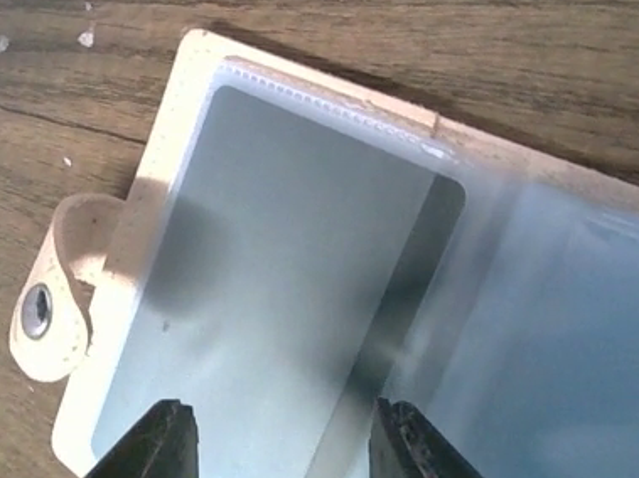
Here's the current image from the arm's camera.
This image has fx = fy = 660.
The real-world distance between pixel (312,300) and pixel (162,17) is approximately 3 in.
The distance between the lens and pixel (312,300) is 5 in.
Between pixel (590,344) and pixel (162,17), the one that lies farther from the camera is pixel (162,17).
